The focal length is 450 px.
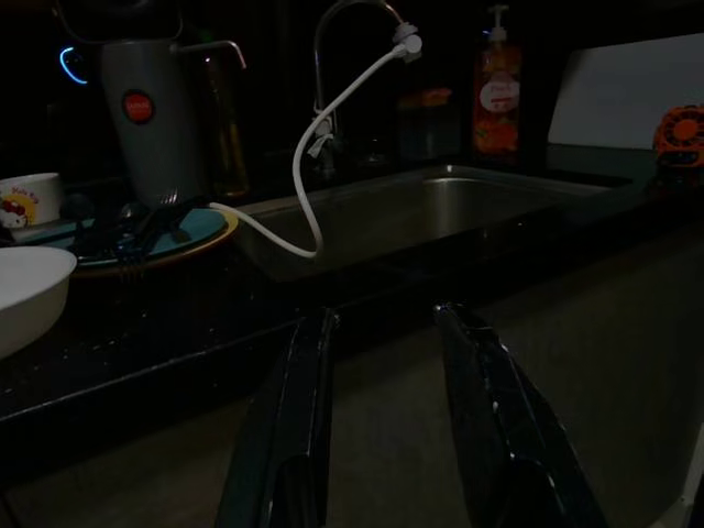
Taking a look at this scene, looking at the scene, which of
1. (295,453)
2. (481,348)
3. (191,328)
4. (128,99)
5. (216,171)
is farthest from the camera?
(216,171)

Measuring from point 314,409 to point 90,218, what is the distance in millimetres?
580

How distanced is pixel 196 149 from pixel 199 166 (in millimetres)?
28

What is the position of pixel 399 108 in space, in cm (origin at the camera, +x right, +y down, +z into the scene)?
(10.8, -31.9, 93.0)

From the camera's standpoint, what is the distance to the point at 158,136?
0.63m

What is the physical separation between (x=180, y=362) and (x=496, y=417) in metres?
0.26

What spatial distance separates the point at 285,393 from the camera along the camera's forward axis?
76 millimetres

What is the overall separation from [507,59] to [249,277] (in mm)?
709

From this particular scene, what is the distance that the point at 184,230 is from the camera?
50.7cm

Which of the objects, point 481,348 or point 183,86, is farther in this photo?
point 183,86

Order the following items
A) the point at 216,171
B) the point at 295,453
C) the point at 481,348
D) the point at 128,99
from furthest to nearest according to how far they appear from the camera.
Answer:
the point at 216,171
the point at 128,99
the point at 481,348
the point at 295,453

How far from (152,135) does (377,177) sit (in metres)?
0.41

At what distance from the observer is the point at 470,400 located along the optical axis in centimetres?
8.2

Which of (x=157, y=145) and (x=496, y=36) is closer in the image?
(x=157, y=145)

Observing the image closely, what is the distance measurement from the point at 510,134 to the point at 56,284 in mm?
833

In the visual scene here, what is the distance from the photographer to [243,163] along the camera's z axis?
29.96 inches

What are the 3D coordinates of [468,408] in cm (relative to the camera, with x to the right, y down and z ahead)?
(2.2, 2.8, 8.3)

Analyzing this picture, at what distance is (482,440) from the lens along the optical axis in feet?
0.25

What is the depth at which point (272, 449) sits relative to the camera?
0.217ft

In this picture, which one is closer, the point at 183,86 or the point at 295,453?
the point at 295,453

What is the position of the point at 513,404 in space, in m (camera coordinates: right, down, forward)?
(0.027, 0.024, 0.073)

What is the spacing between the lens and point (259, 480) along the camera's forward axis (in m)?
0.06

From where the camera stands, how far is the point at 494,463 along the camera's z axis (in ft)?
0.23
